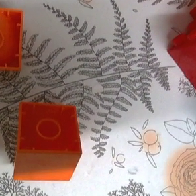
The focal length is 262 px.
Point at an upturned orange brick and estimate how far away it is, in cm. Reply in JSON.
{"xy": [48, 139], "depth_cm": 13.2}
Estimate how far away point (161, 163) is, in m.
0.173
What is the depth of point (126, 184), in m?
0.167
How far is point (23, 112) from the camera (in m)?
0.140
